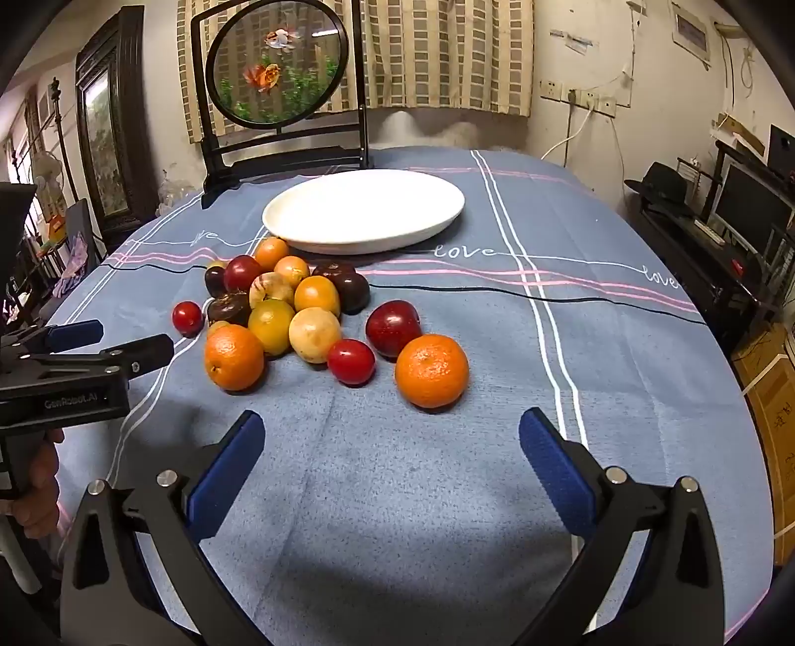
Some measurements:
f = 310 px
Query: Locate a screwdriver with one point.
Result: Not in this picture.
Query: Is a small red tomato in the frame?
Result: Yes.
Query: Locate a red plum with one point.
Result: (393,328)
